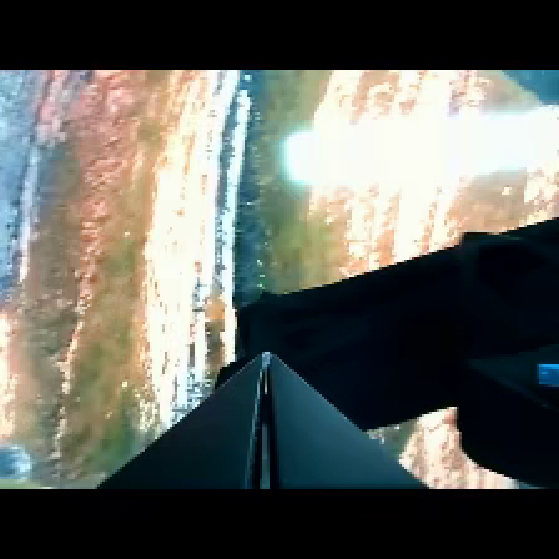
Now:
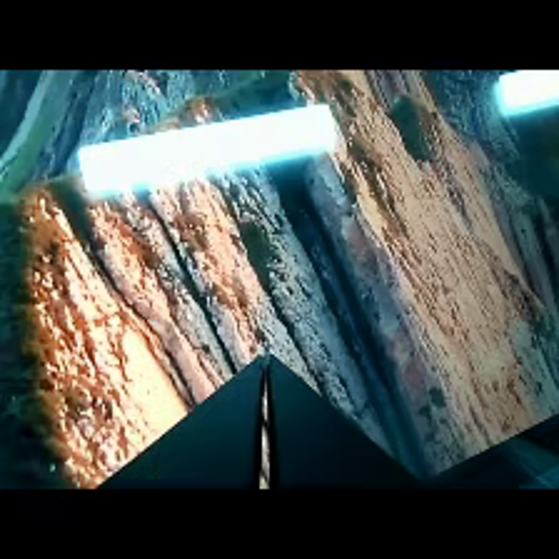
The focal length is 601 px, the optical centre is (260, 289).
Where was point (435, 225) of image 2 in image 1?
out of view
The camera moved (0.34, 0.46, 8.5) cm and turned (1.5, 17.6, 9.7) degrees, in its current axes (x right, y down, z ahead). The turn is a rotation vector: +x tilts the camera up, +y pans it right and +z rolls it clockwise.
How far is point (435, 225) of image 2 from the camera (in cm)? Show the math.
Match in image 1: out of view, so can't triangulate
Depth by eye ≈ 45.1 cm
